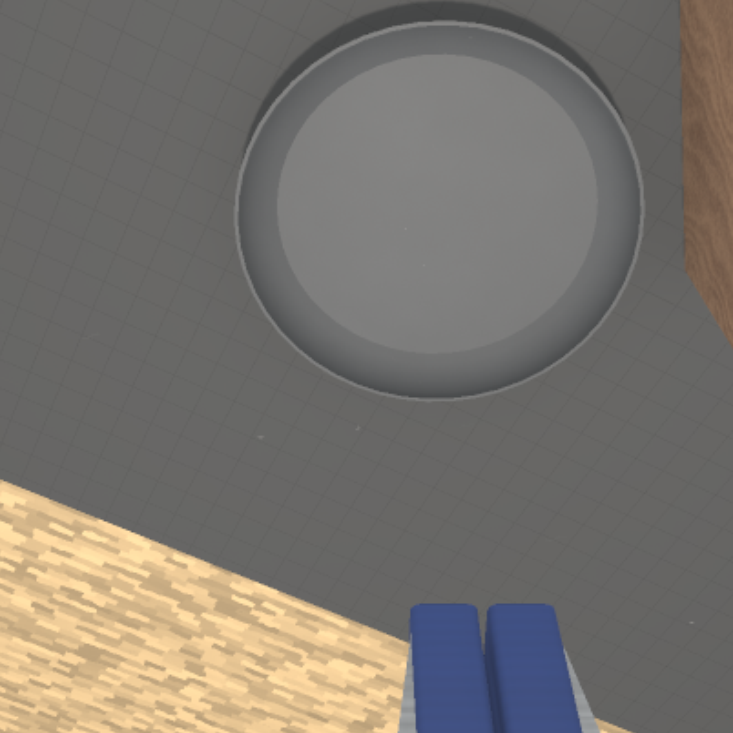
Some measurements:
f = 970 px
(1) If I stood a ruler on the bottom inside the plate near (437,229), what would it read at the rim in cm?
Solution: 1.3 cm.
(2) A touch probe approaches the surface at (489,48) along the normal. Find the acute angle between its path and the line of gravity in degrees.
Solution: 34°.
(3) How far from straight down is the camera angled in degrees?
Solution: 31°.
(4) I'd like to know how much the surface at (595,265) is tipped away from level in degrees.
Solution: 31°.
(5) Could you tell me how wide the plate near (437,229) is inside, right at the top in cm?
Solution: 13.6 cm.
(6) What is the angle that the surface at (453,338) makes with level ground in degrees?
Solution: 0°.
